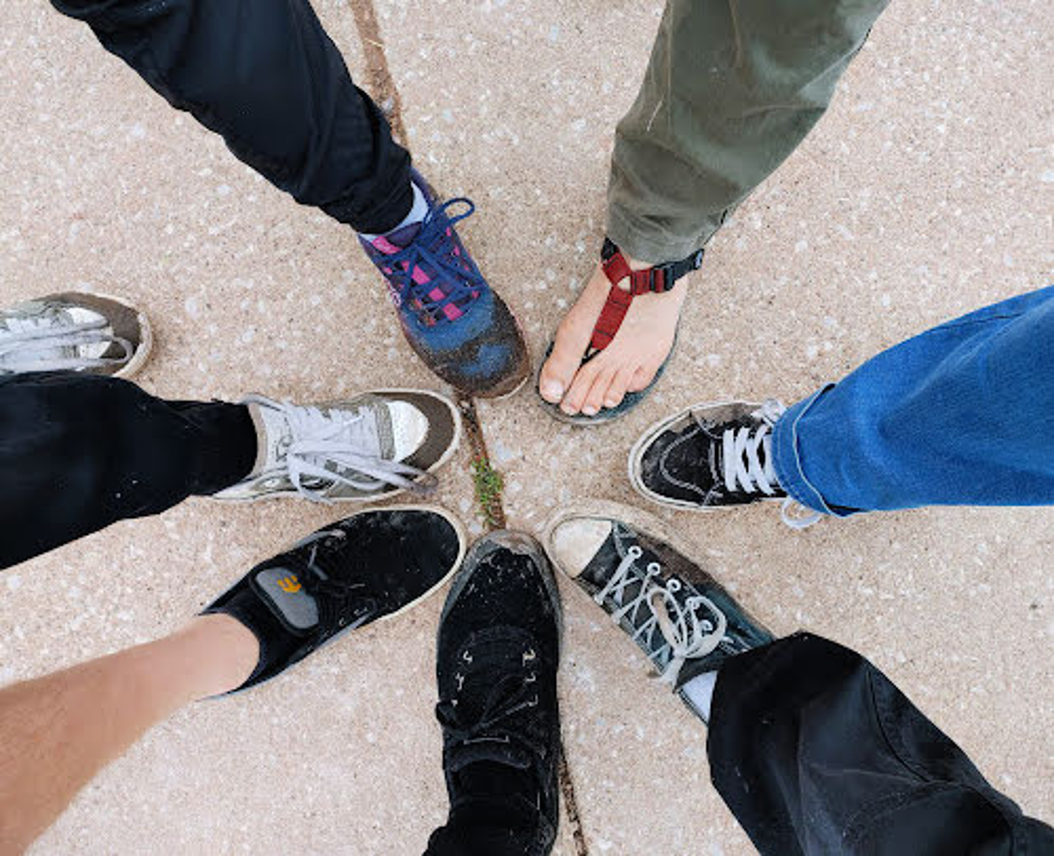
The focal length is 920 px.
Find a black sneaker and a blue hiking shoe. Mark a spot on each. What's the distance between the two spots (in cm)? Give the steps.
Black sneaker: pixel (342, 582), depth ≈ 80.9 cm
Blue hiking shoe: pixel (450, 302), depth ≈ 77.1 cm
Gap across the image ≈ 25.9 cm
Depth gap = 80.9 − 77.1 = 3.8 cm
Straight-line distance = √(gap across the image² + depth gap²) = √(25.9² + 3.8²) = 26.2 cm
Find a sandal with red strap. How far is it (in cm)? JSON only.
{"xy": [618, 315], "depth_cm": 77.7}
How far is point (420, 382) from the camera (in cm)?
84.5
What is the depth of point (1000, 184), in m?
0.847
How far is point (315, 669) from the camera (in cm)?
83.8
